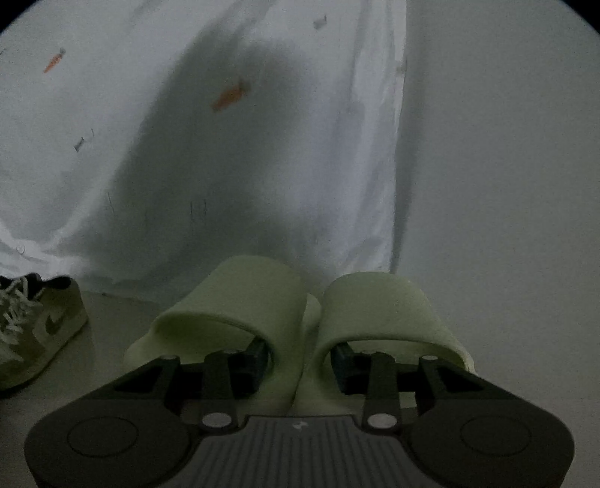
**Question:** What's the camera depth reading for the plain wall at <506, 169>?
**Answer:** 16.8 centimeters.

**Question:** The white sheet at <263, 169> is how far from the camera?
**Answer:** 38.4 centimeters.

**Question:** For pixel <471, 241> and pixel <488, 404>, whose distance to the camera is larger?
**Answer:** Pixel <471, 241>.

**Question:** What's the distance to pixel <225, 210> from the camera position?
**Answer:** 40.8 centimeters.

